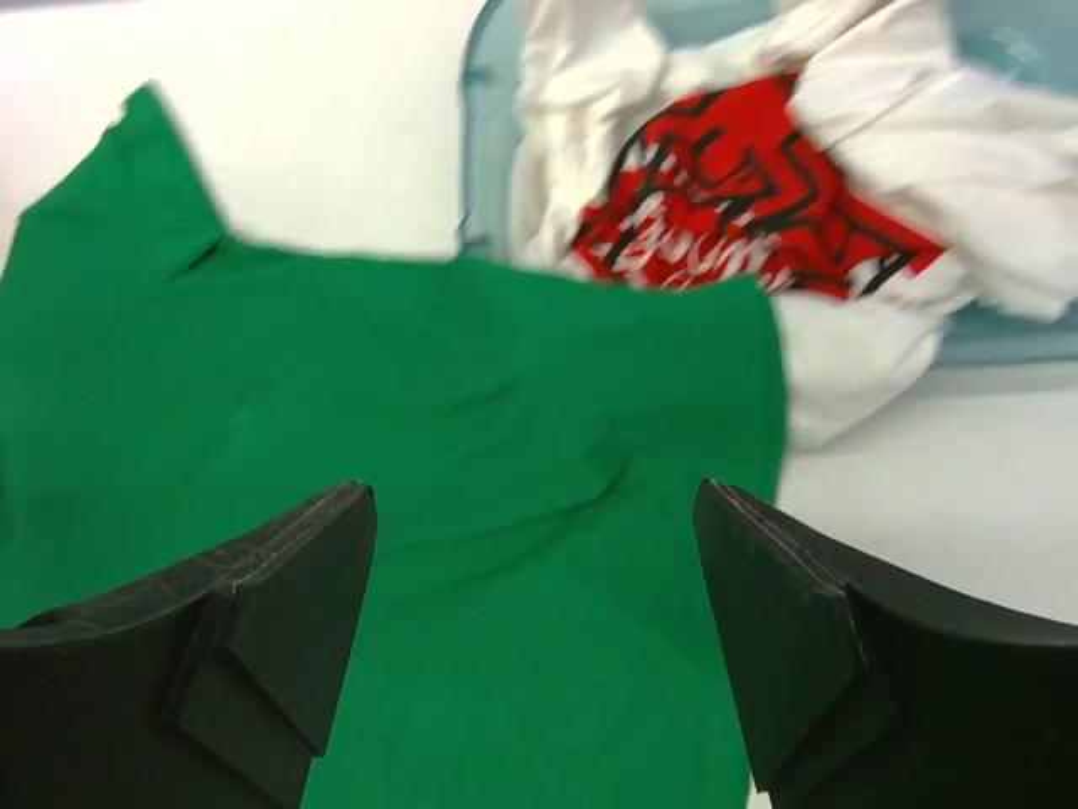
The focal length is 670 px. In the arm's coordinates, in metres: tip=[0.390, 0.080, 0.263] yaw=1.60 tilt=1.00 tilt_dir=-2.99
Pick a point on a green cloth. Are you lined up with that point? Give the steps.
Green cloth: pixel (199, 378)
Where the gripper would land, going straight down: (609, 483)
Gap right in the image ≈ -0.291 m
Gap up in the image ≈ 0.074 m
Image right, in the arm's axes = (cos(yaw), sin(yaw)) = (cos(1.60), sin(1.60)) = (-0.029, 1.000)
Image up, in the arm's axes = (-sin(yaw), cos(yaw)) = (-1.000, -0.029)
Move = gap right × image right + gap up × image up = -0.291 × (-0.029, 1.000) + 0.074 × (-1.000, -0.029) = (-0.066, -0.293) m
New position = tip + move = (0.390, 0.080) + (-0.066, -0.293) = (0.324, -0.213) m
Distance to move = √((-0.066)² + (-0.293)²) = 0.300 m
Lined up (within 0.02 m)? 0.300 ≥ 0.02, so no
